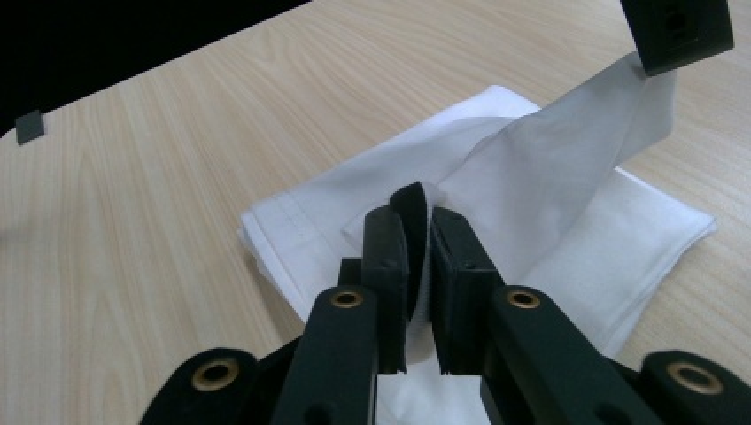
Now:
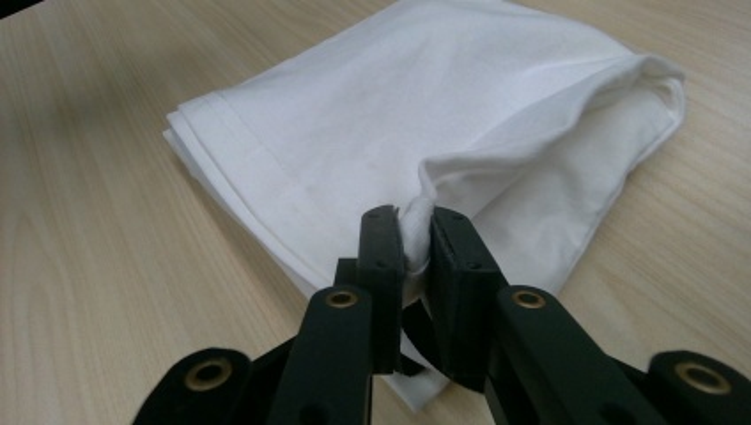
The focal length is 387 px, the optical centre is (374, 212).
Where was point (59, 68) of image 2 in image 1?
[139, 149]
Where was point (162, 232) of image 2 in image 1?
[229, 327]
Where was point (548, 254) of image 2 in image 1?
hidden
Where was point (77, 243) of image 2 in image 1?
[150, 331]
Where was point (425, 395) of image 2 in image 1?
out of view
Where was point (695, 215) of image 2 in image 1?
out of view
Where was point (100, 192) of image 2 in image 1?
[172, 279]
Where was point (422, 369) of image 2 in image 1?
out of view
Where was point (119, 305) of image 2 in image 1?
hidden
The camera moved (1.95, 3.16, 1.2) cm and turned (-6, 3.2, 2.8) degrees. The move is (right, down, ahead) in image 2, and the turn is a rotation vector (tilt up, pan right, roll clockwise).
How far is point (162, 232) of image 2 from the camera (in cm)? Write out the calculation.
In image 1: (229, 327)
Lens distortion: small
With the camera's turn undone = (229, 327) rotated by (6, -3.2, -2.8) degrees = (213, 293)
Shift in y = 293 - 232 = 61 px
Pixels from centre = 293 - 212 = 81 px
Depth = (focal length · move down - pixels from centre · move ahead) / shift = (387 · 3.16 - 81 · 1.2) / 61 = (1222.92 - 97.2) / 61 = 1125.72 / 61 = 18.5 cm
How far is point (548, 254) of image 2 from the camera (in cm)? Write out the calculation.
In image 1: hidden, so can't triangulate
Estimated depth ≈ 13.4 cm
